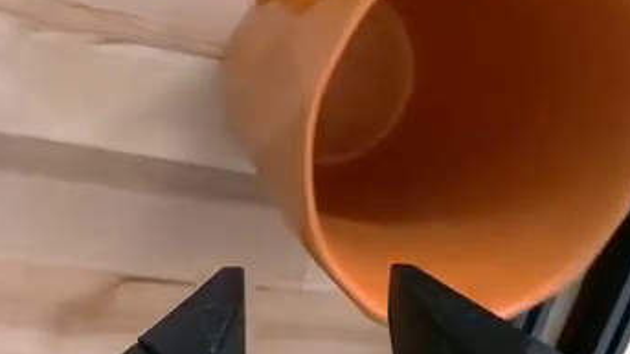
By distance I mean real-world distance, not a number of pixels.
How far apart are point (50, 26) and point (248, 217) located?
93 millimetres

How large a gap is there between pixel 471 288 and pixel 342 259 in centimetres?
3.5

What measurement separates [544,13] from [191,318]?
115 mm

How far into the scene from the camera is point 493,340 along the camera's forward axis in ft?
0.251

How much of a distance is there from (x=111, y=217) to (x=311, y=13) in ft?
0.370

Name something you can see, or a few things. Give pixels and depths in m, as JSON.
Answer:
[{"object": "orange mug", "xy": [456, 98], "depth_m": 0.196}]

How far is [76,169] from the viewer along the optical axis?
19.0 cm

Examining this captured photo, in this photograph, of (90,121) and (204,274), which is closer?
(90,121)

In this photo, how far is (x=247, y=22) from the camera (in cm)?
18.5

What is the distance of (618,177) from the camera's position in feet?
0.489

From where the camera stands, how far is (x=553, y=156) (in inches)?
6.36

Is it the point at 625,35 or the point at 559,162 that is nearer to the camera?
the point at 625,35

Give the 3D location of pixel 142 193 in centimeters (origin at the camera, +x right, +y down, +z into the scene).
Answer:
(-6.0, 0.6, 20.0)

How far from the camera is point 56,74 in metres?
0.178

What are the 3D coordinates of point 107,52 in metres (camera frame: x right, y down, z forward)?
(-0.065, -0.039, 0.182)

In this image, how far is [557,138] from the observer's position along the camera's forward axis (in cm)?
16.1

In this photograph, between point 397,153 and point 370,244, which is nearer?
point 370,244

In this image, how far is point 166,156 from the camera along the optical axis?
20.0 centimetres
